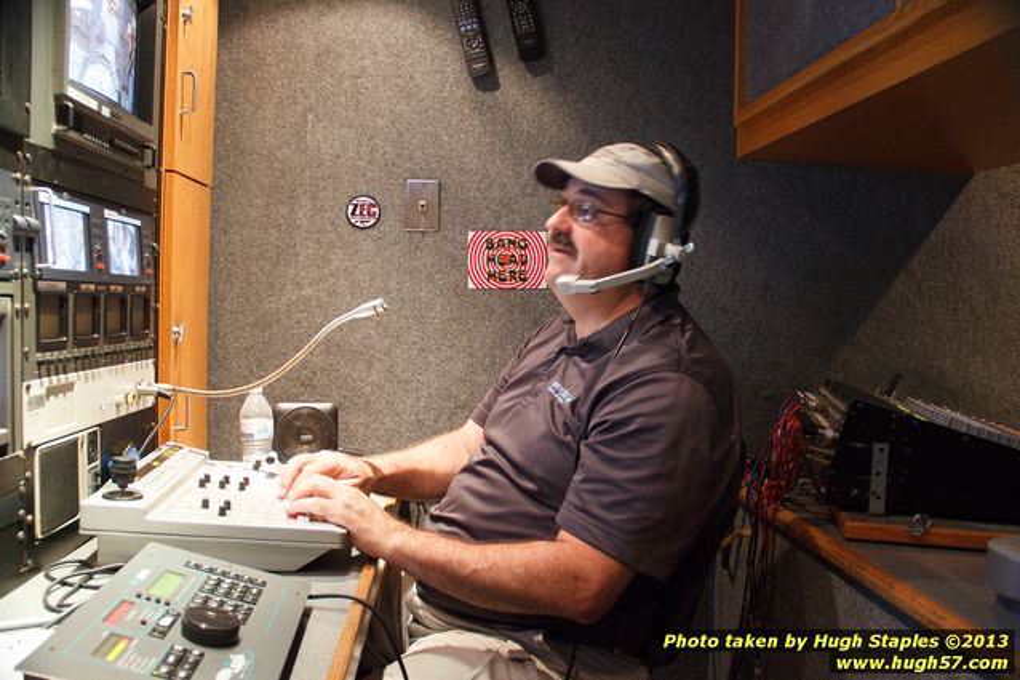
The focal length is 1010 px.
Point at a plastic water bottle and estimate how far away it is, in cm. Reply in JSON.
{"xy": [256, 426], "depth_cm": 204.6}
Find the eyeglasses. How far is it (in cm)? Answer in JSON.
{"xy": [582, 210], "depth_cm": 154.2}
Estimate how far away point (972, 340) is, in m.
2.037
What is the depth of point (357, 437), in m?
2.129
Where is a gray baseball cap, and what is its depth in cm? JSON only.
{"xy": [613, 172], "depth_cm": 149.7}
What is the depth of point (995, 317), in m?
2.006
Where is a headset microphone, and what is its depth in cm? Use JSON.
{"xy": [624, 277], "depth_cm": 147.0}
